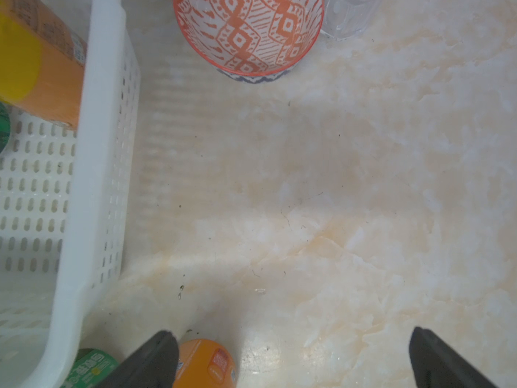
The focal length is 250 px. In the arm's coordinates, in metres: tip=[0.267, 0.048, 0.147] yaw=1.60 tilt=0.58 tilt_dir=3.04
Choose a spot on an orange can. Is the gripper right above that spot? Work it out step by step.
Orange can: at (206, 373)
Going straight down, the gripper lands at: (283, 266)
Error right in the picture ≈ -0.056 m
Error up in the picture ≈ -0.062 m
Picture right, in the arm's axes = (cos(yaw), sin(yaw)) = (cos(1.60), sin(1.60)) = (-0.029, 1.000)
Picture up, in the arm's axes = (-sin(yaw), cos(yaw)) = (-1.000, -0.029)
Move = error right * picture right + error up * picture up = -0.056 * (-0.029, 1.000) + (-0.062) * (-1.000, -0.029) = (0.064, -0.054) m
Goal = tip + move = (0.267, 0.048) + (0.064, -0.054) = (0.331, -0.006) m
Distance to move = sqrt(0.064^2 + (-0.054)^2) = 0.084 m
Lined up (within 0.02 m)? 0.084 >= 0.02, so no
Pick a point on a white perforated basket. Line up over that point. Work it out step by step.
White perforated basket: at (37, 210)
Going straight down, the gripper lands at: (283, 266)
Error right in the picture ≈ -0.213 m
Error up in the picture ≈ 0.046 m
Picture right, in the arm's axes = (cos(yaw), sin(yaw)) = (cos(1.60), sin(1.60)) = (-0.029, 1.000)
Picture up, in the arm's axes = (-sin(yaw), cos(yaw)) = (-1.000, -0.029)
Move = error right * picture right + error up * picture up = -0.213 * (-0.029, 1.000) + 0.046 * (-1.000, -0.029) = (-0.040, -0.214) m
Goal = tip + move = (0.267, 0.048) + (-0.040, -0.214) = (0.227, -0.166) m
Distance to move = sqrt((-0.040)^2 + (-0.214)^2) = 0.218 m
Lined up before moving (within 0.02 m)? 0.218 >= 0.02, so no
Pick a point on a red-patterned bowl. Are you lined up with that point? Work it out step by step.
Red-patterned bowl: at (249, 7)
Going straight down, the gripper lands at: (283, 266)
Error right in the picture ≈ -0.036 m
Error up in the picture ≈ 0.226 m
Picture right, in the arm's axes = (cos(yaw), sin(yaw)) = (cos(1.60), sin(1.60)) = (-0.029, 1.000)
Picture up, in the arm's axes = (-sin(yaw), cos(yaw)) = (-1.000, -0.029)
Move = error right * picture right + error up * picture up = -0.036 * (-0.029, 1.000) + 0.226 * (-1.000, -0.029) = (-0.225, -0.043) m
Goal = tip + move = (0.267, 0.048) + (-0.225, -0.043) = (0.042, 0.005) m
Distance to move = sqrt((-0.225)^2 + (-0.043)^2) = 0.229 m
Lined up (within 0.02 m)? 0.229 >= 0.02, so no
